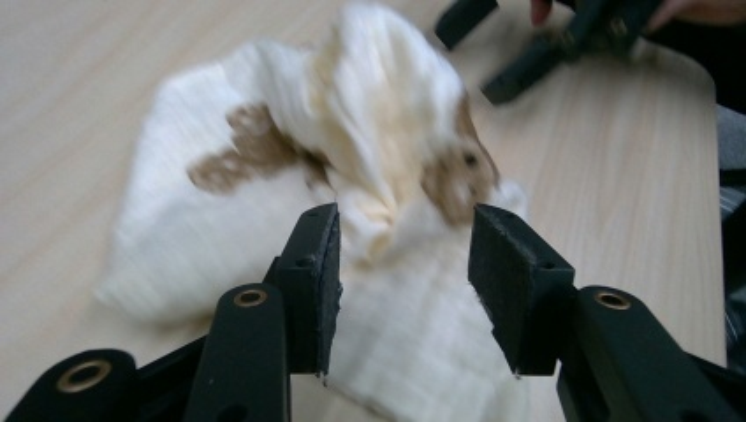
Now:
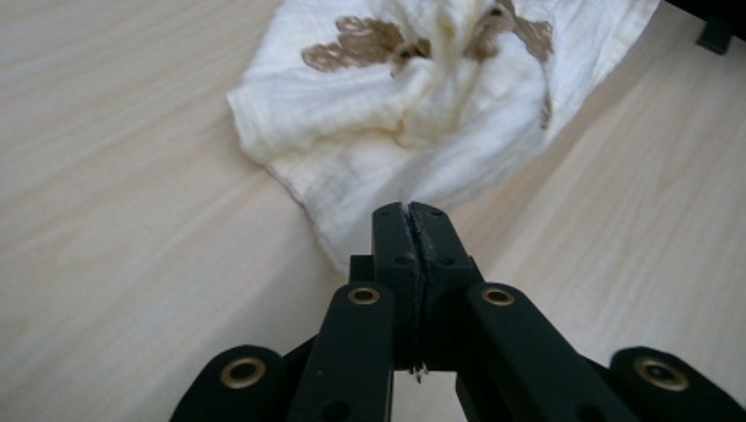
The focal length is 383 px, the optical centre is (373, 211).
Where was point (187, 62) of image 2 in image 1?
[29, 192]
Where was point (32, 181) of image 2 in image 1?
out of view
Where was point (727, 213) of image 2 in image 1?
[664, 233]
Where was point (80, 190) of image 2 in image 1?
out of view
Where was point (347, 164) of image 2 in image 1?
hidden
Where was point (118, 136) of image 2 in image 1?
out of view
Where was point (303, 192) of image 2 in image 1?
hidden
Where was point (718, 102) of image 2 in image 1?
[629, 109]
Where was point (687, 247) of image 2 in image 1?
[637, 283]
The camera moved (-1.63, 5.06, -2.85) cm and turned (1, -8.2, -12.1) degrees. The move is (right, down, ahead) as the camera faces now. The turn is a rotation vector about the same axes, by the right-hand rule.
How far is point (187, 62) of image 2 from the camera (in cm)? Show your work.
In image 1: (29, 192)
Lens distortion: small
With the camera's turn undone = (29, 192) rotated by (-1, 8.2, 12.1) degrees = (127, 142)
Parallax in y = 142 − 62 = 80 px
Pixels from centre = 142 − 211 = -69 px
Depth = (focal length × move down − pixels from centre × move ahead) / parallax = (383 × 5.06 − (-69) × (-2.85)) / 80 = (1937.98 − 196.65) / 80 = 1741.33 / 80 = 21.8 cm
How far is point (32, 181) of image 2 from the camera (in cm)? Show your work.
In image 1: out of view, so can't triangulate
Depth by eye ≈ 17.0 cm
